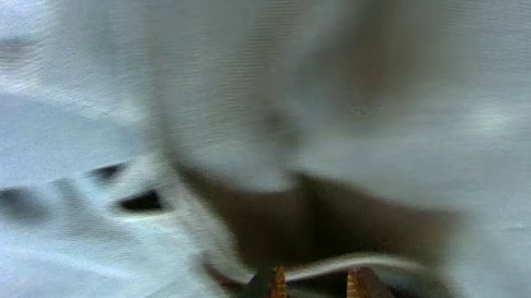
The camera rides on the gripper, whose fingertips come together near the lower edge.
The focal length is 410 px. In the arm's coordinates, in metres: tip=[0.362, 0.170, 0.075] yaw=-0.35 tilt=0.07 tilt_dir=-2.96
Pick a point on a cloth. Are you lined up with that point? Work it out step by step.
Cloth: pixel (416, 85)
Going straight down, the gripper lands at: (324, 165)
Error right in the image ≈ 0.030 m
Error up in the image ≈ 0.030 m
Image right, in the arm's axes = (cos(yaw), sin(yaw)) = (cos(-0.35), sin(-0.35)) = (0.939, -0.343)
Image up, in the arm's axes = (-sin(yaw), cos(yaw)) = (0.343, 0.939)
Move = error right × image right + error up × image up = 0.030 × (0.939, -0.343) + 0.030 × (0.343, 0.939) = (0.038, 0.018) m
Goal = tip + move = (0.362, 0.170) + (0.038, 0.018) = (0.400, 0.188) m
Distance to move = √(0.038² + 0.018²) = 0.042 m
Lined up (within 0.02 m)? 0.042 ≥ 0.02, so no
